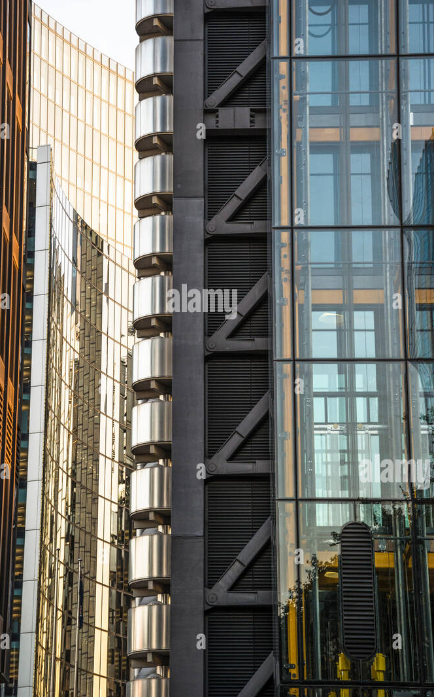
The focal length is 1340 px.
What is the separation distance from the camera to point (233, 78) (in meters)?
32.2

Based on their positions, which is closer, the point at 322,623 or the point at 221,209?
the point at 322,623

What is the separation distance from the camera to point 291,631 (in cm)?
2670

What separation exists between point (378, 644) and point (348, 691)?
42.2 inches

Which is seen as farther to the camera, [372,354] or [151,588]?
[151,588]

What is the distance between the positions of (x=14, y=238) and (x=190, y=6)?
1878cm

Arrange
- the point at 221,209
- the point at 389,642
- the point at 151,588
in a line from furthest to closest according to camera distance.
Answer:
the point at 151,588 → the point at 221,209 → the point at 389,642

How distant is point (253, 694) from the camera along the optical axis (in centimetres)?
2797

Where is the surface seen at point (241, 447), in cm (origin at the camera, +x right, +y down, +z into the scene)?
(54, 219, 2991)

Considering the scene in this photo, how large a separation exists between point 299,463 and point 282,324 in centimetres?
299

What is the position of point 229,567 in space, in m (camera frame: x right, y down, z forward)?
(0.26, 4.74, 29.17)

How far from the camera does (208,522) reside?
1166 inches

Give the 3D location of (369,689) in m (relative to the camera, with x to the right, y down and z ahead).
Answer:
(2.94, 6.55, 25.99)

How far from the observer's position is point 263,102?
32.3 metres

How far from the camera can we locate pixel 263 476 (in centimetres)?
2967

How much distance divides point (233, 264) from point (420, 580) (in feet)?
29.1

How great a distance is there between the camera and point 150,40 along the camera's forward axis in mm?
43300

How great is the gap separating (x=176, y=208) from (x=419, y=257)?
6284 mm

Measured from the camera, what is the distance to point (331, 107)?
29626 millimetres

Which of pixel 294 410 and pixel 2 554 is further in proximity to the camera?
pixel 2 554

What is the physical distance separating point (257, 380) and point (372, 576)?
18.9 feet

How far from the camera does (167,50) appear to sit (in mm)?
42656

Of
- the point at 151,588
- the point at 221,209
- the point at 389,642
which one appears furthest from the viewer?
the point at 151,588
